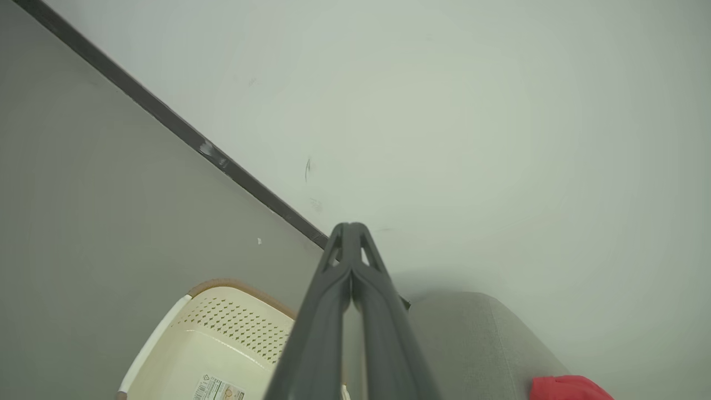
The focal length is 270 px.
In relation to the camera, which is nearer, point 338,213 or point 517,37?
point 517,37

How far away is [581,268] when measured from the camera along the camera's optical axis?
2.211 ft

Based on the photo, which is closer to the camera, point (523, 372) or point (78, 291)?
point (78, 291)

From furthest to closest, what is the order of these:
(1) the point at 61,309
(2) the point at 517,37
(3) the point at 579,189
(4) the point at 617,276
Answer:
1. (4) the point at 617,276
2. (3) the point at 579,189
3. (2) the point at 517,37
4. (1) the point at 61,309

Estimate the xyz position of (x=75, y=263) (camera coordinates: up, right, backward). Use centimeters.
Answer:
(-10.4, -40.2, -36.9)

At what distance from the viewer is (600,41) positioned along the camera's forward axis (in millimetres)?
408

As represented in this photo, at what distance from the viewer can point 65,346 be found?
318 mm

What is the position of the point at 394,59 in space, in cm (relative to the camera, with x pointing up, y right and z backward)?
(23.2, 7.0, -47.5)

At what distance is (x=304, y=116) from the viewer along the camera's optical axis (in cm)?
55.9

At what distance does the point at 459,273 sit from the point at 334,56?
2.075 feet

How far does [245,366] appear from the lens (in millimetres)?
455

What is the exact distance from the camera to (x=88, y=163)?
450mm

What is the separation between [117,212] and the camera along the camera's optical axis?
446mm

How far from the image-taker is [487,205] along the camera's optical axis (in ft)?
2.024

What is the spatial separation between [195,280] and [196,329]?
91 millimetres

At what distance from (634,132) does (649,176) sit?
116 millimetres

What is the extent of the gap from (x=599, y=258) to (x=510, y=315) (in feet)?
0.928

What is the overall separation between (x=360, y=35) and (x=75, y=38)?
0.589 metres

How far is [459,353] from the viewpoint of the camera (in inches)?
21.58

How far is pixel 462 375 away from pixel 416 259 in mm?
294

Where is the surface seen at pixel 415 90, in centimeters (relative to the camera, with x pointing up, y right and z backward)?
(18.5, 11.1, -49.9)

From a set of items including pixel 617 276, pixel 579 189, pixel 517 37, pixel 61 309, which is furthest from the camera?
pixel 617 276

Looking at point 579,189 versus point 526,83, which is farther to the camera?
point 579,189
